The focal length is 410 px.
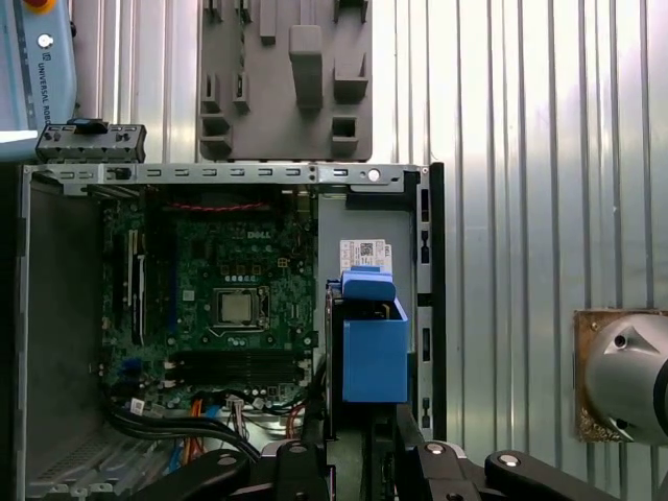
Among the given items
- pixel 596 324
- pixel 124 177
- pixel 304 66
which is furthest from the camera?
pixel 596 324

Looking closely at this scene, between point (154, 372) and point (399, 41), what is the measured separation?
493mm

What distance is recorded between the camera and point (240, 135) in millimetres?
494

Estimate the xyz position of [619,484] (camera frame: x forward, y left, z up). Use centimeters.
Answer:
(50.1, -34.9, -28.1)

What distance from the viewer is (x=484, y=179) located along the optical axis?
0.51m

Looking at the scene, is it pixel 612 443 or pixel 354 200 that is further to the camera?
pixel 612 443

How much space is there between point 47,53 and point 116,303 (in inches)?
11.41

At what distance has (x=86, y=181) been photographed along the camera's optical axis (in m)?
0.32

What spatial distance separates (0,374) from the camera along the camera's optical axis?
1.035 ft

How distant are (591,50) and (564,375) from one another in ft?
1.34

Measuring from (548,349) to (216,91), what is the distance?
50.3cm

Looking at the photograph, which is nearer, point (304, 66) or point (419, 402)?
point (419, 402)

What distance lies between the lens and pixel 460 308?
0.50m

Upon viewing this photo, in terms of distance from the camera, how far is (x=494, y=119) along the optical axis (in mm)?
511

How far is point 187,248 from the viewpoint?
0.48 metres

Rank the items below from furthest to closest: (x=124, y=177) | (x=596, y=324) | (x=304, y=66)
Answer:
(x=596, y=324) > (x=304, y=66) > (x=124, y=177)

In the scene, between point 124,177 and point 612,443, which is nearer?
point 124,177

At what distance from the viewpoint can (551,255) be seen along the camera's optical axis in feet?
1.66

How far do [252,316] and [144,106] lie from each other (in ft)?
0.94

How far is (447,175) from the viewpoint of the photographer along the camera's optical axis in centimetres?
50.6

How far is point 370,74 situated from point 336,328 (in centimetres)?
44.8

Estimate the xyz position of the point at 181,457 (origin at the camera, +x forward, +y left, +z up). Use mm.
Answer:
(419, 157, -207)

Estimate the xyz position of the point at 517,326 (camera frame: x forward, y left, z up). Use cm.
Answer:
(50.3, -22.4, -8.6)
